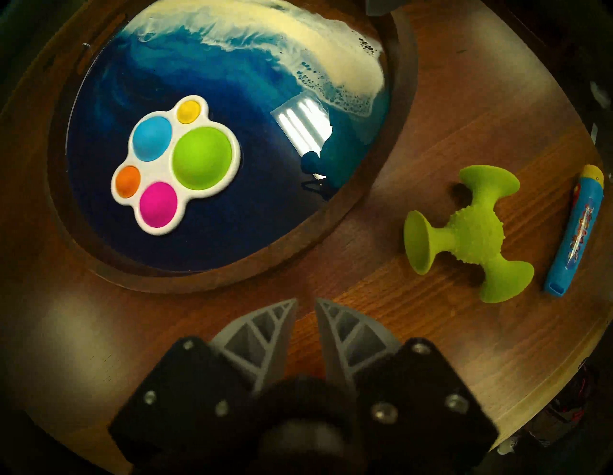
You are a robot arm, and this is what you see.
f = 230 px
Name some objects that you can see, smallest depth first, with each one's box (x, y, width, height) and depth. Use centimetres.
1. green suction cup toy: [404, 165, 130, 138]; 16.5 cm
2. oval wooden resin tray: [46, 0, 371, 293]; 17.4 cm

